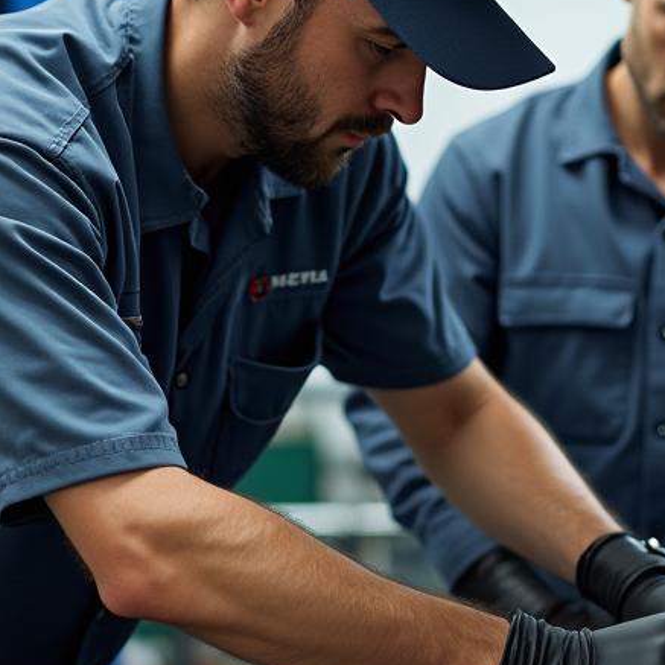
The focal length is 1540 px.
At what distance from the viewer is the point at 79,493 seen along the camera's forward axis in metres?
1.23

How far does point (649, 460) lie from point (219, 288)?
0.77 metres

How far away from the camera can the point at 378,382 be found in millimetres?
1908

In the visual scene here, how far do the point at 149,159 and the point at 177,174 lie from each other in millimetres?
31

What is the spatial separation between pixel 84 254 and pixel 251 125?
29 centimetres

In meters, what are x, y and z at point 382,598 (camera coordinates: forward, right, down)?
(1.26, 0.04, 0.22)

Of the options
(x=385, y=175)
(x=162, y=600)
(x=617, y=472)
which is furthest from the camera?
(x=617, y=472)

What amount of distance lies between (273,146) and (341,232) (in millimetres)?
253

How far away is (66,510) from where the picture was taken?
1244mm

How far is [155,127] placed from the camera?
156 cm

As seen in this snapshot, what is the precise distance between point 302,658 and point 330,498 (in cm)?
509

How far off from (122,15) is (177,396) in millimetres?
411

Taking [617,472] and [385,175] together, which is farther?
[617,472]

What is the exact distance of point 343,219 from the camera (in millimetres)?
1784

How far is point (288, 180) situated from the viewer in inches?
62.9

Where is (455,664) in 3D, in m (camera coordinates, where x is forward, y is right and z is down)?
(1.27, 0.10, 0.27)

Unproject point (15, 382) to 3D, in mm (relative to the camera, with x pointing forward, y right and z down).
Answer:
(1242, -249, 39)

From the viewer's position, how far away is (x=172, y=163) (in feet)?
5.13

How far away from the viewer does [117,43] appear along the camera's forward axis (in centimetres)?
156

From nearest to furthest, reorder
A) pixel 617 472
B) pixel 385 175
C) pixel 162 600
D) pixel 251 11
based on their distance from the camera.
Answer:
1. pixel 162 600
2. pixel 251 11
3. pixel 385 175
4. pixel 617 472

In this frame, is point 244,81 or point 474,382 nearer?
point 244,81

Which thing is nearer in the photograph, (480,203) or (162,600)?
(162,600)

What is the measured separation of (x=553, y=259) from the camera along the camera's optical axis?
7.20 feet
